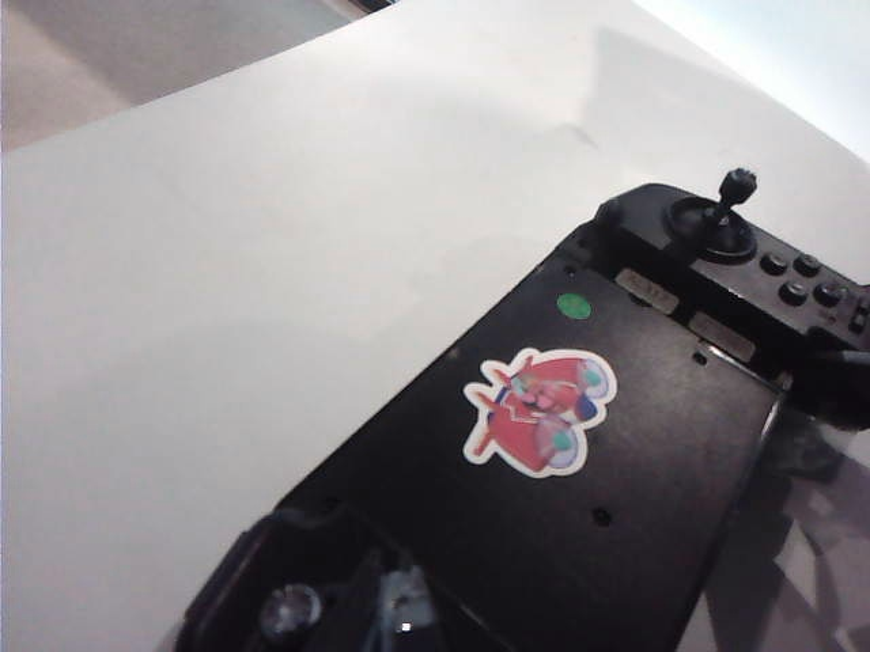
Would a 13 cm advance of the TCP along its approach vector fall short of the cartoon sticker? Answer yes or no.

no

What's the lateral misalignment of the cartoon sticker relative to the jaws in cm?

right by 3.2 cm

